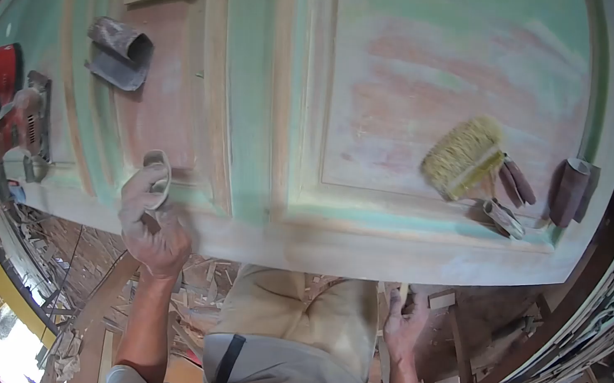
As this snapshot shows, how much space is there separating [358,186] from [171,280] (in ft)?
0.90

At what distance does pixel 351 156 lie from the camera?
0.29m

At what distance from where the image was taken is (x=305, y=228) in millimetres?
320

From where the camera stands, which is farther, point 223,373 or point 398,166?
point 223,373

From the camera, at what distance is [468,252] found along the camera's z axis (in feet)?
1.04

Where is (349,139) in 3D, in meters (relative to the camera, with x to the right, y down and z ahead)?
(0.047, -0.059, 0.279)

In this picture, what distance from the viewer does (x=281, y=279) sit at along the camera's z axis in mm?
585

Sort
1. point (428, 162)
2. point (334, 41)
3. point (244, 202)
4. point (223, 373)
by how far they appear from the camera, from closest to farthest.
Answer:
point (334, 41) → point (428, 162) → point (244, 202) → point (223, 373)

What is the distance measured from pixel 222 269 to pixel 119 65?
154.2 cm

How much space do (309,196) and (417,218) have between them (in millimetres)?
144

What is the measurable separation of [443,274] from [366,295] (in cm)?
33.9

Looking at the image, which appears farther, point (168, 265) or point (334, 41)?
point (168, 265)

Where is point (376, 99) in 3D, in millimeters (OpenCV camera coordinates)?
(74, -99, 253)

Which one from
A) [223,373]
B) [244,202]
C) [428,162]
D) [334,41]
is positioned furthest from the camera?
[223,373]

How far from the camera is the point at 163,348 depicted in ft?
0.97

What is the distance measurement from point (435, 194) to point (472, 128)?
10.2 centimetres

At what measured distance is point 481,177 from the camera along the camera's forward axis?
0.26 meters

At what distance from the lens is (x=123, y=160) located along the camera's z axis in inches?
12.18

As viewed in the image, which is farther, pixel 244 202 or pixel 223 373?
pixel 223 373

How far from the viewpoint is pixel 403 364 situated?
383 mm

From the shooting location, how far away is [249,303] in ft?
1.65

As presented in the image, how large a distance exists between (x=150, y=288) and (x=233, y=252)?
5.52 inches

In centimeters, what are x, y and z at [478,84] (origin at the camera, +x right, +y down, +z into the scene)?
(19.3, -12.3, 22.0)
